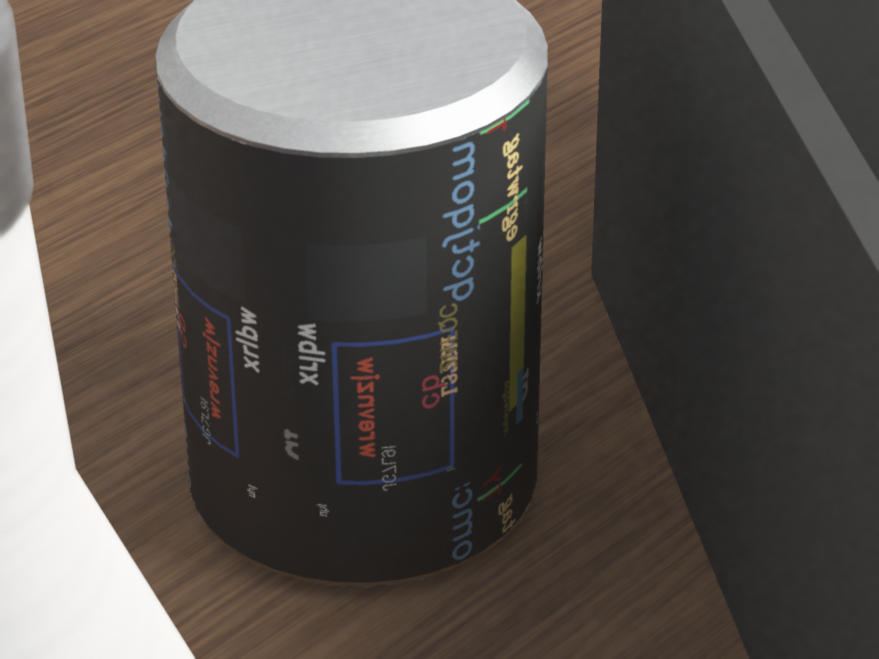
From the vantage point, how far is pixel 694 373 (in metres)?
0.507

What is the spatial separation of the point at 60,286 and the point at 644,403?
14.4 centimetres

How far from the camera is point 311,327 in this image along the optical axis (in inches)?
18.29

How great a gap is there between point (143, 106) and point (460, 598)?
21.2 cm

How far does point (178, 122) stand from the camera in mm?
457

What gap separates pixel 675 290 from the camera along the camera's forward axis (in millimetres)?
516

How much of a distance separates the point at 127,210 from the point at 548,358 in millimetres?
120

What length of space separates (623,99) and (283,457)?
4.66 inches

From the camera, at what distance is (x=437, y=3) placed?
1.567 ft

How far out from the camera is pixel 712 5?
46.3 centimetres

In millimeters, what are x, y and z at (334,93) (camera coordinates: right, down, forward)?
(-19, -43, 450)

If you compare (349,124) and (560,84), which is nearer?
(349,124)

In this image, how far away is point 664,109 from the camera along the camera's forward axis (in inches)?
20.01

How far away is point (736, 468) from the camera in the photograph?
482 mm

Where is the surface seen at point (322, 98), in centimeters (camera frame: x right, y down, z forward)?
(-2.1, -4.2, 44.9)

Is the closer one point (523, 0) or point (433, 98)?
point (433, 98)

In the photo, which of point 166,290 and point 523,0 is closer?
point 166,290

